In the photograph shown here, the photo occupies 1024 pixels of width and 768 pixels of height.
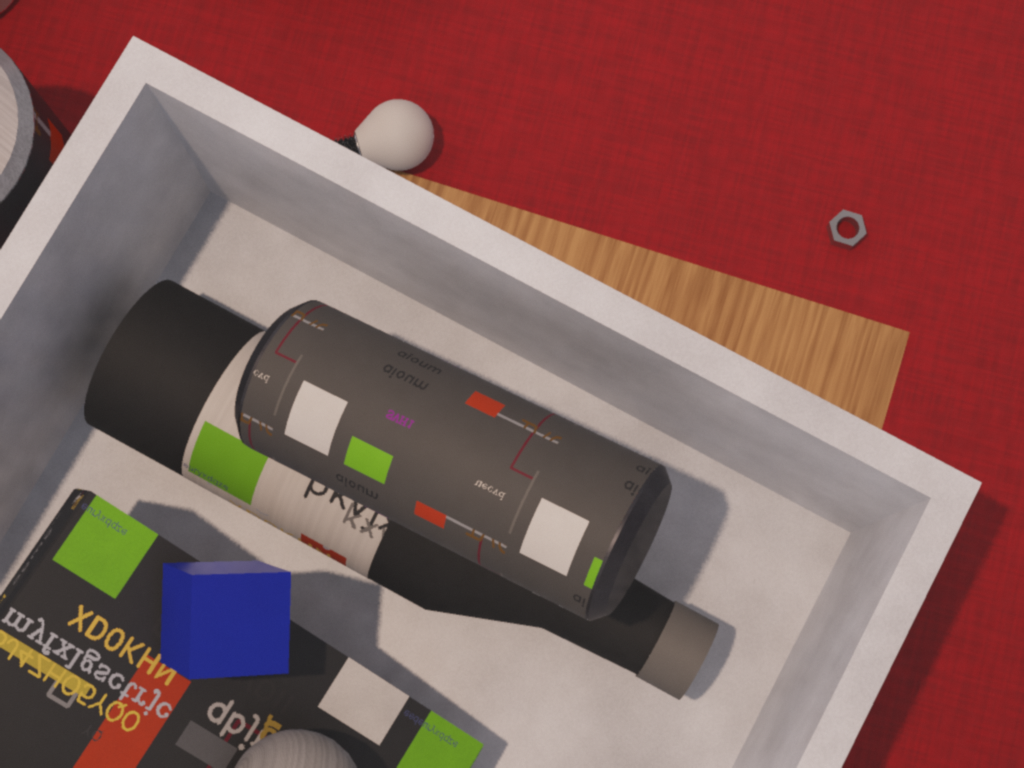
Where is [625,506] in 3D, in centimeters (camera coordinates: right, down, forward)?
(3.3, 3.6, 48.2)

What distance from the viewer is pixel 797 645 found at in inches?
23.43

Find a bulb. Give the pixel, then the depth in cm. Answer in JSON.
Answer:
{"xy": [393, 135], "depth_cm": 61.4}

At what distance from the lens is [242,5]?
65.1 centimetres

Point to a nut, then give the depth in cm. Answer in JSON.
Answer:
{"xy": [851, 219], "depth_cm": 63.2}

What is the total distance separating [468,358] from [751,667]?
156mm

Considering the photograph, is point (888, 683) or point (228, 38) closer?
point (888, 683)

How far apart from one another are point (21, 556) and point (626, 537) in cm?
25.1

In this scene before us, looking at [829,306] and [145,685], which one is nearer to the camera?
[145,685]

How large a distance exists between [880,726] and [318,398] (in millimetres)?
250

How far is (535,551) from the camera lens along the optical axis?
48.8cm

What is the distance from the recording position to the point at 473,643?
1.979 feet

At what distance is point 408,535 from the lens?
0.552 metres

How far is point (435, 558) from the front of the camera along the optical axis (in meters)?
0.552

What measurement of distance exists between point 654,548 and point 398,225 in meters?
0.168

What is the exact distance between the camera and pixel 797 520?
61.2cm

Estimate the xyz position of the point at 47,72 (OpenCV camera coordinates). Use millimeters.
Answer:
(-183, -123, 645)

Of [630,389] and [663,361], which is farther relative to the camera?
[630,389]

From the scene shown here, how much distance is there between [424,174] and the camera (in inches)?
25.14
